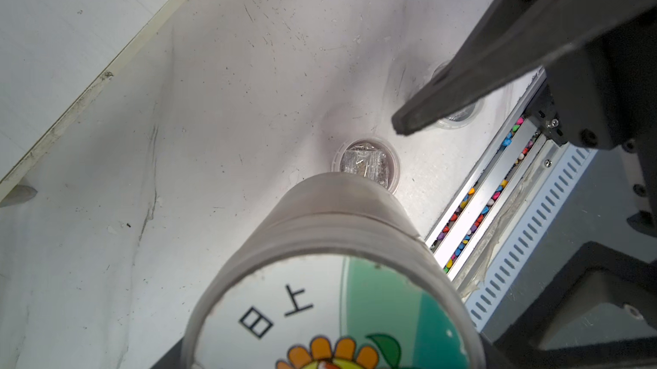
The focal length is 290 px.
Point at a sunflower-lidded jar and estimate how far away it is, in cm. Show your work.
Location: (333, 345)
Endpoints: (195, 309), (464, 309)
Size in the image = 464 − 195 = 269 px
Actual size ≈ 7.0 cm
Depth = focal length × actual size ÷ size in the image = 290 × 7.0 ÷ 269 = 7.5 cm
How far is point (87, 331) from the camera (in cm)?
30.3
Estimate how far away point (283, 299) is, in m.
0.071
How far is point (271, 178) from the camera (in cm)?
33.3
